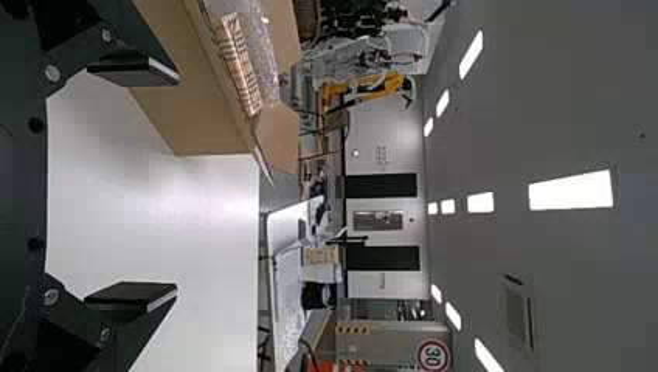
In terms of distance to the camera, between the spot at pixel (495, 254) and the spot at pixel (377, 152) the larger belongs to the spot at pixel (377, 152).
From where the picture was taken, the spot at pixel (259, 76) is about 0.40 meters away.
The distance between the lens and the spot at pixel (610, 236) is 2.38 meters.
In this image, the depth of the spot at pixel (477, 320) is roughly 5.51 meters.
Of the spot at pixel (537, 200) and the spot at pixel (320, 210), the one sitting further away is the spot at pixel (537, 200).
